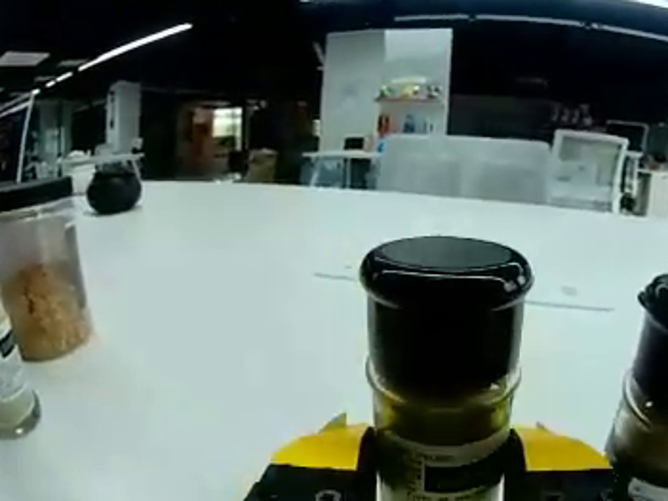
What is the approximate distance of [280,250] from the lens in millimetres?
500

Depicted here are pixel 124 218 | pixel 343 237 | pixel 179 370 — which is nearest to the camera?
pixel 179 370

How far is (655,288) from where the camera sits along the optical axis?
7.3 centimetres

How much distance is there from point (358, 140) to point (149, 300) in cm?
494.0

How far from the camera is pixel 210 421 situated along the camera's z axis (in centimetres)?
19.6

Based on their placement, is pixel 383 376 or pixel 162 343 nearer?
pixel 383 376

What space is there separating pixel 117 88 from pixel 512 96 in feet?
17.981

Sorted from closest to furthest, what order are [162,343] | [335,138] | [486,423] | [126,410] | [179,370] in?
[486,423], [126,410], [179,370], [162,343], [335,138]

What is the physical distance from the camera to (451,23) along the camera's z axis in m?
4.512

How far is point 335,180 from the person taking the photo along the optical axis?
4392mm

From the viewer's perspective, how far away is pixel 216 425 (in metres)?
0.194

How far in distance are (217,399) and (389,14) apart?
533.7cm

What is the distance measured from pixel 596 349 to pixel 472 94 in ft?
16.909

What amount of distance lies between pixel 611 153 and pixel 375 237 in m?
1.941

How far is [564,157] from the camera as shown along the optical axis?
1.845 meters

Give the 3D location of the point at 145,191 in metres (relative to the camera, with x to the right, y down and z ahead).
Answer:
(-0.558, -0.161, 1.070)

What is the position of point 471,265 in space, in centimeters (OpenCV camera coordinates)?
(2.8, 0.3, 7.9)

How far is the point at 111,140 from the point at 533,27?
5.936 metres

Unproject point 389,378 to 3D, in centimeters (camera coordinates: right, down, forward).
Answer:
(1.1, 2.8, 8.5)

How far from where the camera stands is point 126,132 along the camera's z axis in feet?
16.462

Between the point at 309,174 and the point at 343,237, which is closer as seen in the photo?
the point at 343,237

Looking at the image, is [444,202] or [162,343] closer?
[162,343]

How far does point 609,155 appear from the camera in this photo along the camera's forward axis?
176.4 centimetres
